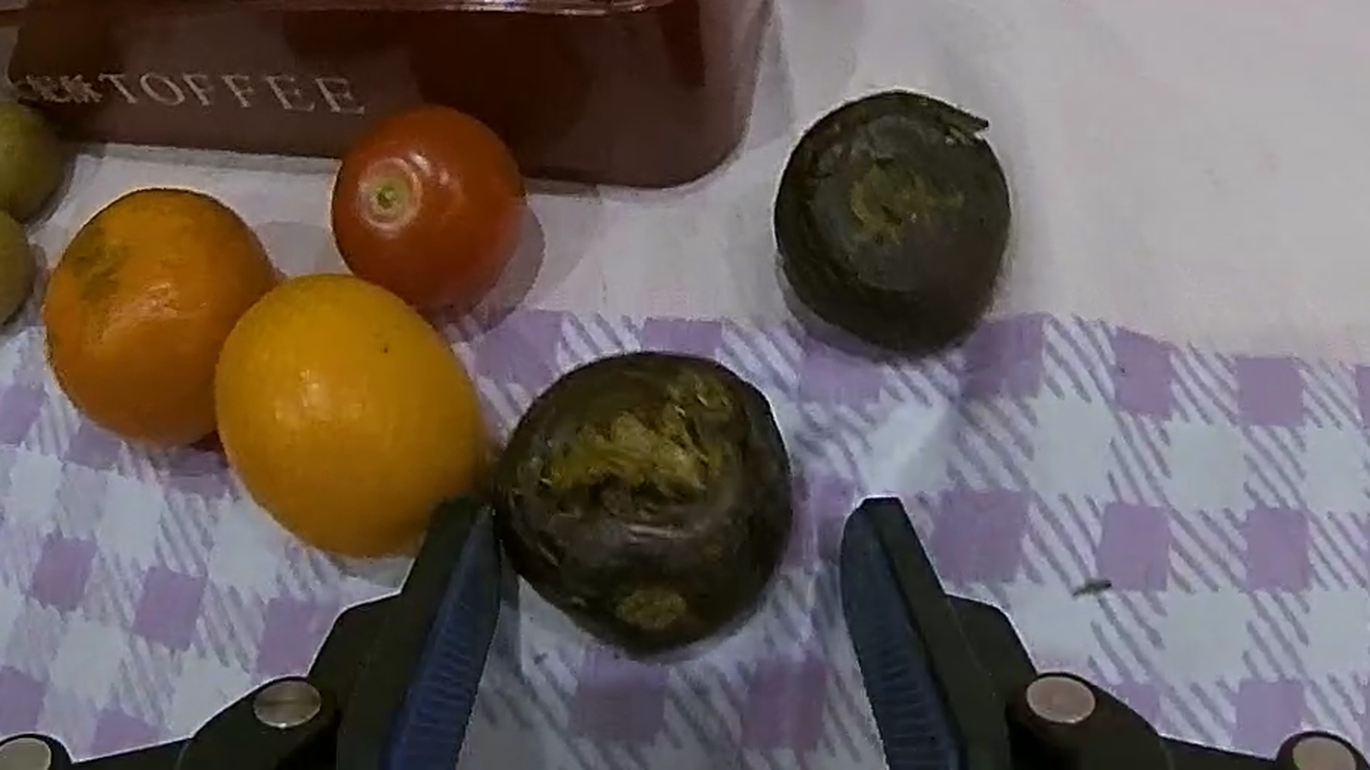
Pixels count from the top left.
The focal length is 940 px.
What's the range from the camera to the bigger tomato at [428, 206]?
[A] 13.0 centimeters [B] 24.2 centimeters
[A]
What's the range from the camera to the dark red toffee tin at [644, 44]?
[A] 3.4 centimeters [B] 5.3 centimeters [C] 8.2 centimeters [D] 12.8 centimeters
[D]
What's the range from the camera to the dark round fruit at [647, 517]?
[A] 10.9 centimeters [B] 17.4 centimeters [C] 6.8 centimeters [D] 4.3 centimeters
[A]
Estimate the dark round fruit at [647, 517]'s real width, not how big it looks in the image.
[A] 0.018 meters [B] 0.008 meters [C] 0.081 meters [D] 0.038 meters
[D]
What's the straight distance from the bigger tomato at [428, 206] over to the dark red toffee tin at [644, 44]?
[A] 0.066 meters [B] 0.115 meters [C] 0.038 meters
[C]
